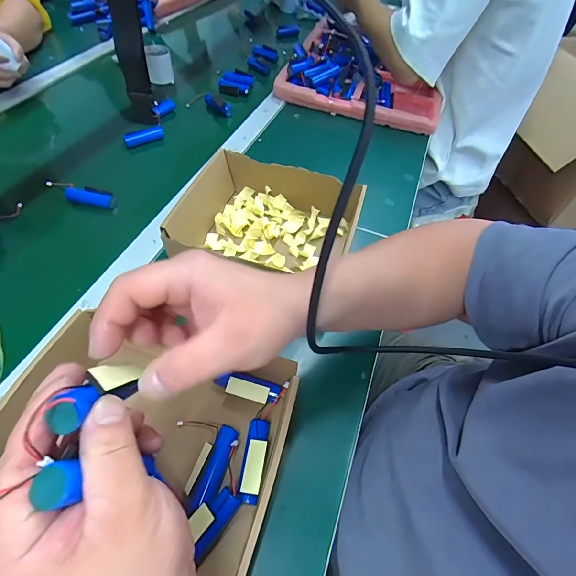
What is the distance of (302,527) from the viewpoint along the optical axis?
11.69 inches

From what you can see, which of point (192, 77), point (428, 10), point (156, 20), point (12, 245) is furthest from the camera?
point (192, 77)

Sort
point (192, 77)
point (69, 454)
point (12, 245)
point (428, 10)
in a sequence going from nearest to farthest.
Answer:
point (69, 454)
point (12, 245)
point (428, 10)
point (192, 77)

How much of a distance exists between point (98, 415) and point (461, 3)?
716 mm

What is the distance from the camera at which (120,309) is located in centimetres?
17.8

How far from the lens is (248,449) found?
0.289 m

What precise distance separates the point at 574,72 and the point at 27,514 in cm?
124.4

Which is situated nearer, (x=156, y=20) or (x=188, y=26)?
(x=156, y=20)

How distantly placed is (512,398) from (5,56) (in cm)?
83.6

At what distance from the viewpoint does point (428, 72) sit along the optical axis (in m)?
0.598

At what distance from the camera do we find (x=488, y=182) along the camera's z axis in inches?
31.95

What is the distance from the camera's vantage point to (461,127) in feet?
2.324

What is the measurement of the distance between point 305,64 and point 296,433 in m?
0.691

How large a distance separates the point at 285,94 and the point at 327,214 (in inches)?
13.02

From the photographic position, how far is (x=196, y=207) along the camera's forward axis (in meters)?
0.424

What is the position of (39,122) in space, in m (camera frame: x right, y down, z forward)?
(-0.500, -0.334, 0.677)

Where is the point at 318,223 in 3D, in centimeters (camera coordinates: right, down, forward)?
(4.4, -9.3, 48.4)

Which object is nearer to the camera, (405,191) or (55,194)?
(55,194)

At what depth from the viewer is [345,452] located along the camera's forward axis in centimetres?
33.3

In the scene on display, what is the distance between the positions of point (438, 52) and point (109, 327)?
0.675m

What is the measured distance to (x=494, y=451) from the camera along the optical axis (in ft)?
0.765

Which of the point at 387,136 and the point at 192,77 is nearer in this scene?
the point at 387,136

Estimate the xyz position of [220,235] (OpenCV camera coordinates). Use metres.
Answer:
(-0.092, -0.071, 0.454)
